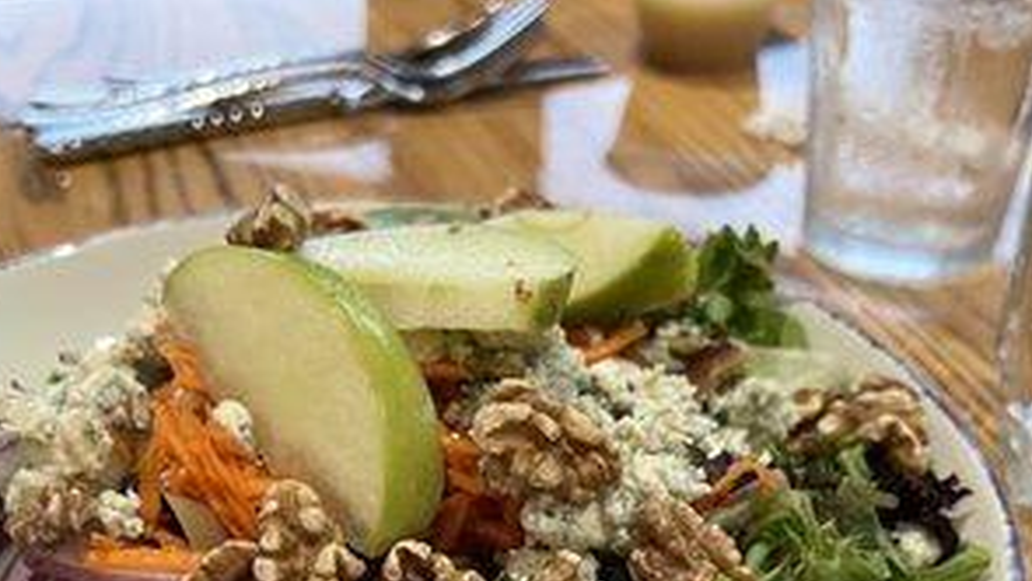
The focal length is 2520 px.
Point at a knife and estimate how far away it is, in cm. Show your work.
Position in the image: (260, 113)
Edge pixels: (36, 141), (603, 64)
Size in pixels = √((603 − 36)² + (141 − 64)²) = 572 px
Actual size ≈ 17.4 cm
Depth = focal length × actual size / size in pixels = 2520 × 17.4 / 572 = 76.7 cm
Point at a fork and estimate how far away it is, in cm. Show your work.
Position in the image: (299, 92)
Edge pixels: (33, 141), (543, 15)
Size in pixels = √((543 − 33)² + (141 − 15)²) = 525 px
Actual size ≈ 16.5 cm
Depth = focal length × actual size / size in pixels = 2520 × 16.5 / 525 = 79.2 cm
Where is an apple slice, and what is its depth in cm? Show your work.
Position in the image: (316, 386)
Edge pixels: (204, 250), (428, 523)
Size in pixels = √((428 − 204)² + (523 − 250)²) = 353 px
Actual size ≈ 7.0 cm
Depth = focal length × actual size / size in pixels = 2520 × 7.0 / 353 = 50.0 cm
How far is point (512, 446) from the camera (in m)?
0.49
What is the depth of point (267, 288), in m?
0.51
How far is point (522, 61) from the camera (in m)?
0.82
